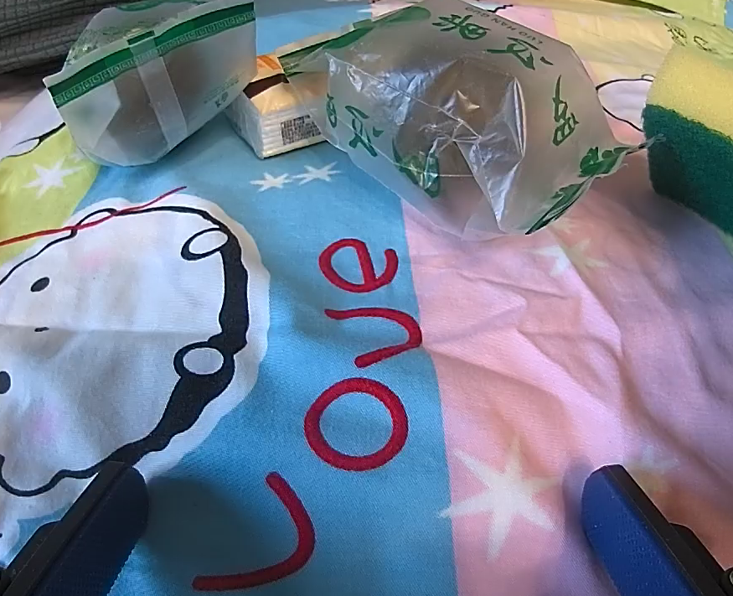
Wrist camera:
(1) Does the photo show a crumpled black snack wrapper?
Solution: no
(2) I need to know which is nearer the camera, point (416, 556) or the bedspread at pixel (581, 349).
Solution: point (416, 556)
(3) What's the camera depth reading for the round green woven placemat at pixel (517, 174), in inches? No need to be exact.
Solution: not in the image
